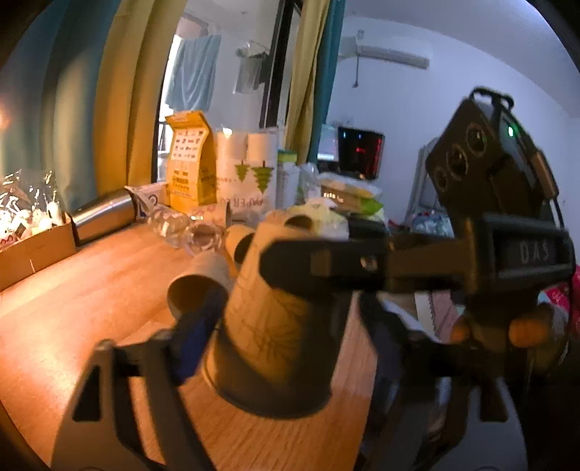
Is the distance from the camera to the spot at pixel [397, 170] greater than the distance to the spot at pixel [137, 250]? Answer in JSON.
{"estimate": true}
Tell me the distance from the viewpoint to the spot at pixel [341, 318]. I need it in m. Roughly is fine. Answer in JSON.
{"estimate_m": 0.1}
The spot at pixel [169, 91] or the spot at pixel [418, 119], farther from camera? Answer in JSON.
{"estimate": "spot at pixel [418, 119]"}
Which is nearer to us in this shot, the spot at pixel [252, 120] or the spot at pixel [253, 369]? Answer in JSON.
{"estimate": "spot at pixel [253, 369]"}
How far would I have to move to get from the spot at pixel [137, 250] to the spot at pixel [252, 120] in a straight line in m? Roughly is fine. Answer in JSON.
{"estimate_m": 2.0}
